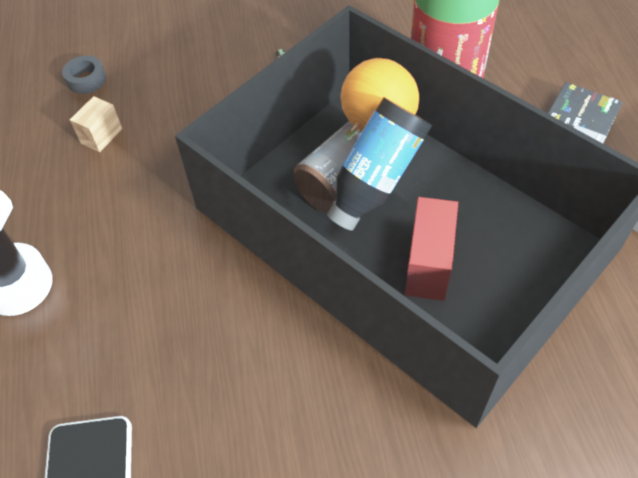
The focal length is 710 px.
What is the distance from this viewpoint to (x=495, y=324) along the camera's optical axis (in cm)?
70.0

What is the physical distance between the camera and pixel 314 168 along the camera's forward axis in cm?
73.5

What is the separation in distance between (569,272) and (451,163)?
18.2 centimetres

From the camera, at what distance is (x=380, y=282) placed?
1.956ft

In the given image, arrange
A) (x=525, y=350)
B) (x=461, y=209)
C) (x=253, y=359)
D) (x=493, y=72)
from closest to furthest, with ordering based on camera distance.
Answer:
(x=525, y=350) < (x=253, y=359) < (x=461, y=209) < (x=493, y=72)

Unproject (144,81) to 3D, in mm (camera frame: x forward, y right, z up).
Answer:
(916, -224, 203)

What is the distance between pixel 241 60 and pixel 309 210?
265 mm

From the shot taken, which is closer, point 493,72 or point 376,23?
point 376,23

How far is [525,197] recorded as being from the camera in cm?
78.6

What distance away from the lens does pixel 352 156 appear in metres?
0.674

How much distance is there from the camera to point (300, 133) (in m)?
0.852

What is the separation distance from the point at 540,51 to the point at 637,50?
12.4 cm

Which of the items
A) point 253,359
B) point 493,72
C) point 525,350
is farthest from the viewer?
point 493,72

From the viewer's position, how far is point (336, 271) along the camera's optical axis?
25.00 inches

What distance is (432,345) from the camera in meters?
0.595

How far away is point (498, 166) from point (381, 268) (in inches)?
7.14

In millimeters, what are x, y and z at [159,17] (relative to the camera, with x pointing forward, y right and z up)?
(986, -222, 307)

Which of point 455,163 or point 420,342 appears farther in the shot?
point 455,163

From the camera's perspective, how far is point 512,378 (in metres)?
0.635

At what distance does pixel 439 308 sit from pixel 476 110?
21.6 centimetres

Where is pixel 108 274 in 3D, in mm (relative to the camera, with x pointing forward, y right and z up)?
(752, -223, -38)

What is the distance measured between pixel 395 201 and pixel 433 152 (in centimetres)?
8.6
